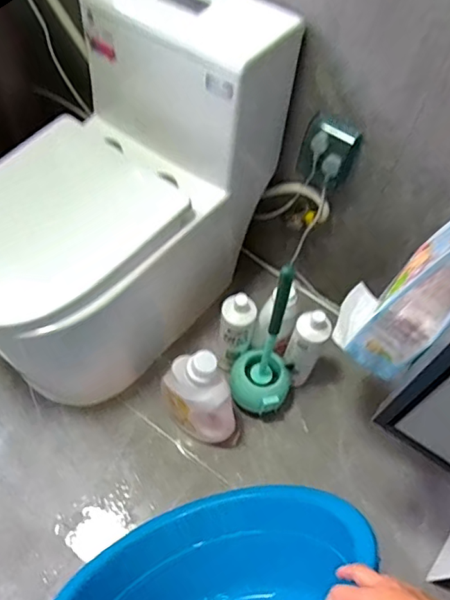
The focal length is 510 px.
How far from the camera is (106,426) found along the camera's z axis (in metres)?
1.181

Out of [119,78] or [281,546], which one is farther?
[119,78]

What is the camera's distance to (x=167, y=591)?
0.796 metres

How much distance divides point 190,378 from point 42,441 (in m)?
0.435

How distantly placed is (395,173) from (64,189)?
0.645m

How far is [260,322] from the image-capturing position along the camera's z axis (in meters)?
1.146

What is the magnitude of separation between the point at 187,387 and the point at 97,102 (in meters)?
0.659

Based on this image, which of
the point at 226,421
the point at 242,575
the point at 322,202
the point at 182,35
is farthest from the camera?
the point at 322,202

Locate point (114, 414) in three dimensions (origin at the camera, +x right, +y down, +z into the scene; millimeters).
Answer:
(-264, 275, 1200)

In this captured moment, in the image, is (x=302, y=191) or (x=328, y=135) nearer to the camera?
(x=328, y=135)

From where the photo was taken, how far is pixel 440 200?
1013 millimetres

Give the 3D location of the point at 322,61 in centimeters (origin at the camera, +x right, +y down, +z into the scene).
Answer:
(17.5, -43.0, 98.1)

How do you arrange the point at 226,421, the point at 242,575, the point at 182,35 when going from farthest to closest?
the point at 226,421 → the point at 182,35 → the point at 242,575

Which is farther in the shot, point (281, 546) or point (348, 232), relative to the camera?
point (348, 232)

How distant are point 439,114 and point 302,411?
2.224ft

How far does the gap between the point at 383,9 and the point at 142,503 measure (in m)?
1.035

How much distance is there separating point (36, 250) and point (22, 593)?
68.7 centimetres

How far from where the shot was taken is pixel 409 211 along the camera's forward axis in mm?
1064

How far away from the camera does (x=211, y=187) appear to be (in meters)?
1.053

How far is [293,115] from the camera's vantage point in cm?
108.4

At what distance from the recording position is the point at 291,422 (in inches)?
47.55

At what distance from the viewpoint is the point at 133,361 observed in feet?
3.960

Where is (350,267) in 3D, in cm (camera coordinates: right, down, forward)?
(30.0, -7.5, 126.8)
